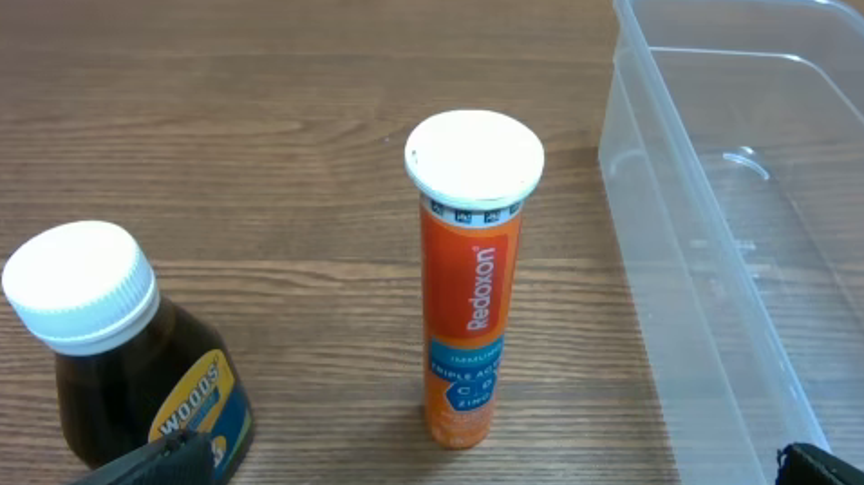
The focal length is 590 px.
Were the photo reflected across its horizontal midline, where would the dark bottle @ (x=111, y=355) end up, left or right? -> left
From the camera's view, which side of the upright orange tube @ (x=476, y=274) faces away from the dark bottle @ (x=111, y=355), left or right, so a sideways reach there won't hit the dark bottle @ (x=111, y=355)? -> right
